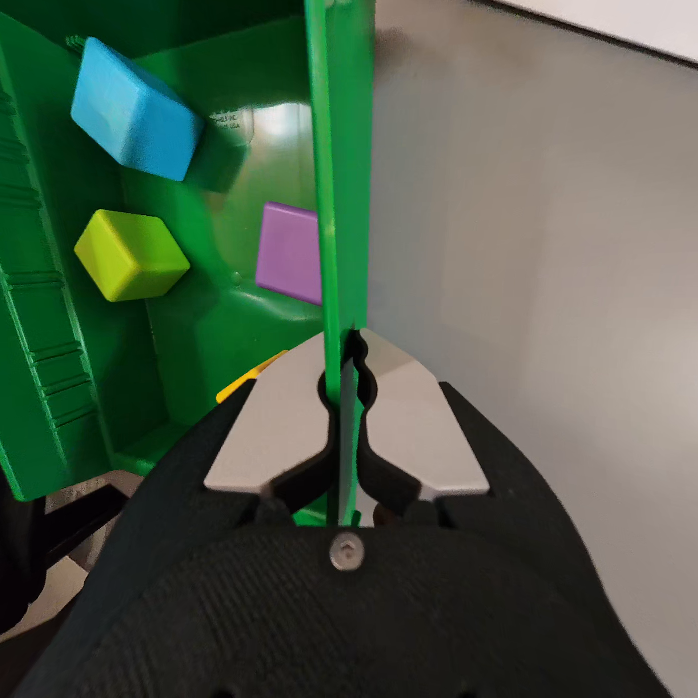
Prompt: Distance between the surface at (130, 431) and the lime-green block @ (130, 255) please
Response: They're about 138 millimetres apart.

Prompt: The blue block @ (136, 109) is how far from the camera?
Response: About 145 millimetres.

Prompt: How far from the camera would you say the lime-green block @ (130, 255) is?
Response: 173 millimetres or so.

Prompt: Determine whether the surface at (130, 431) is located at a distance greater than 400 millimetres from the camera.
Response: nope

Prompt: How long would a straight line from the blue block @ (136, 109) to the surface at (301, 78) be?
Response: Approximately 84 millimetres.

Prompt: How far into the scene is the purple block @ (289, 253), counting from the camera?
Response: Looks like 143 millimetres.

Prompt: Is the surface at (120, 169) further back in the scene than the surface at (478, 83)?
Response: yep

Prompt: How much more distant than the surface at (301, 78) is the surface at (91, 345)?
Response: Roughly 49 millimetres farther from the camera.

